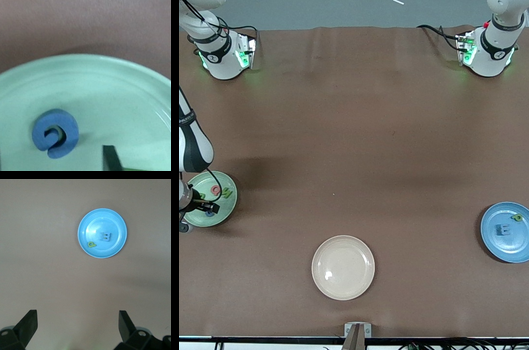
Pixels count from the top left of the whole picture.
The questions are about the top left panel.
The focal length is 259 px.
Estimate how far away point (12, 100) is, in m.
0.175
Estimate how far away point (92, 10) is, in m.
0.172
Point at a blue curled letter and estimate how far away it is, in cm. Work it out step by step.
Pixel: (54, 133)
Endpoints: (39, 116), (72, 149)
Size in the image = sqrt((72 - 39)**2 + (149 - 116)**2) = 47 px
Actual size ~ 3.3 cm
Depth = focal length * actual size / size in the image = 259 * 3.3 / 47 = 18.2 cm
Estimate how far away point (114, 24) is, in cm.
17.3
